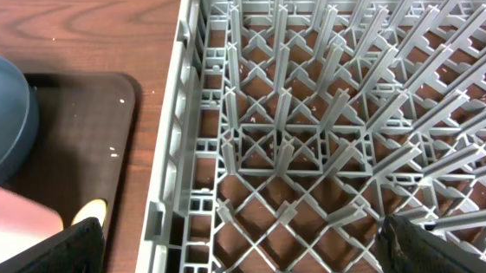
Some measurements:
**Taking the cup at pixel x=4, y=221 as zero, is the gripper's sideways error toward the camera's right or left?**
right

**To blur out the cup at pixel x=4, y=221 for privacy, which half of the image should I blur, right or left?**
left

